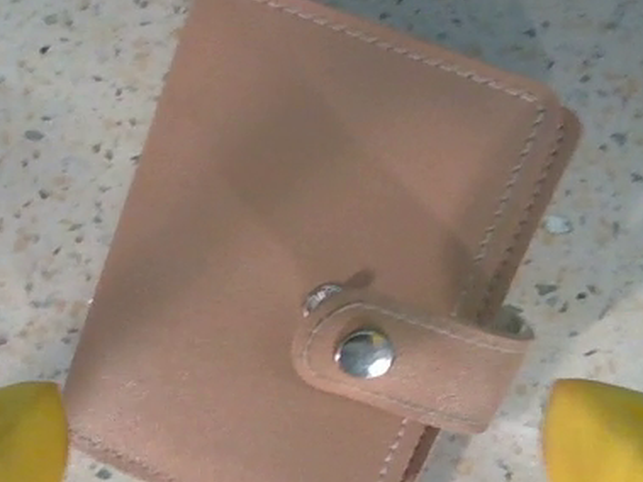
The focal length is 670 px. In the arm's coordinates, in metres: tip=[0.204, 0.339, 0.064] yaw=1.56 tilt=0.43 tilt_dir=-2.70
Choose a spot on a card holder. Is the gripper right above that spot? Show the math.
Card holder: pixel (343, 187)
Spot straight below the gripper: (331, 353)
Gap right in the picture ≈ 0.002 m
Gap up in the picture ≈ 0.029 m
Picture right, in the arm's axes = (cos(yaw), sin(yaw)) = (cos(1.56), sin(1.56)) = (0.011, 1.000)
Picture up, in the arm's axes = (-sin(yaw), cos(yaw)) = (-1.000, 0.011)
Move = gap right × picture right + gap up × picture up = 0.002 × (0.011, 1.000) + 0.029 × (-1.000, 0.011) = (-0.029, 0.002) m
Target = tip + move = (0.204, 0.339) + (-0.029, 0.002) = (0.175, 0.341) m
Distance to move = √((-0.029)² + 0.002²) = 0.029 m
Lined up (within 0.02 m)? 0.029 ≥ 0.02, so no
